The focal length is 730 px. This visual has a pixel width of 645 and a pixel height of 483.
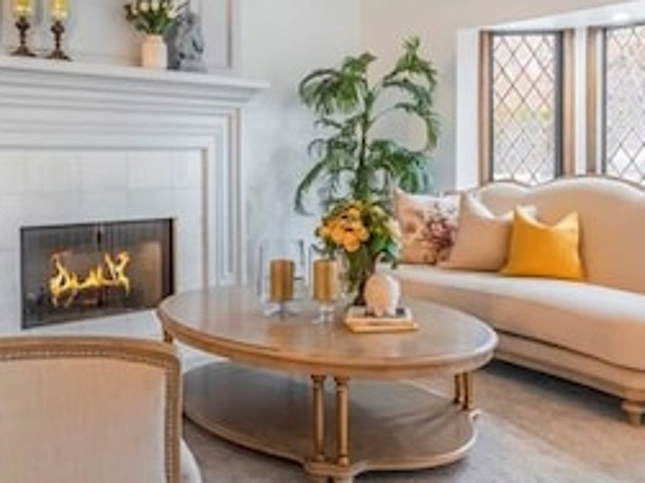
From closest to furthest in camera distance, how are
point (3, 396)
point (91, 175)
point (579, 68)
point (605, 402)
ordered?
1. point (3, 396)
2. point (605, 402)
3. point (91, 175)
4. point (579, 68)

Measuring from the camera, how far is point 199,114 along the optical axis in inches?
168

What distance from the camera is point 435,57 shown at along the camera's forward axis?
5.07 meters

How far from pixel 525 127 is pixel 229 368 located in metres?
3.02

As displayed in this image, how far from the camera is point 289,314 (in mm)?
2798

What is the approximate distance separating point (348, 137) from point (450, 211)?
1.00 meters

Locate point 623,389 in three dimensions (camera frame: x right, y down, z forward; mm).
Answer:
(1187, 569, 3028)

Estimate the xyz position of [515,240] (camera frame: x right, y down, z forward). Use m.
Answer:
(1.02, -0.02, 3.95)

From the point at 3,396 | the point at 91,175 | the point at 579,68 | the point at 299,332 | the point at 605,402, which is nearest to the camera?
the point at 3,396

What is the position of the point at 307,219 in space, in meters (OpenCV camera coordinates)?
(-0.12, -0.17, 5.21)

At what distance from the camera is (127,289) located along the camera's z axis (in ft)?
13.8

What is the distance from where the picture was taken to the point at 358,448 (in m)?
2.55

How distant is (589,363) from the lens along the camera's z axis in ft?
10.4

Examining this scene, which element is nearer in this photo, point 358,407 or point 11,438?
point 11,438

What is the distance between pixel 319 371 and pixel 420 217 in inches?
87.7

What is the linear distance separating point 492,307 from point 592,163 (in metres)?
2.01

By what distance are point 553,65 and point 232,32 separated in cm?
231

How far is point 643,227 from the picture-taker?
12.1 ft

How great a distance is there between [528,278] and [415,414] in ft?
4.26

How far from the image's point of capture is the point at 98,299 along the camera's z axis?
13.4 feet

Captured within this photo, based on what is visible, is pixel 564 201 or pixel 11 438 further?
pixel 564 201

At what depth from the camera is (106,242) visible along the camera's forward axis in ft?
13.3

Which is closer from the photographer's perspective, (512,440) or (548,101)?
(512,440)
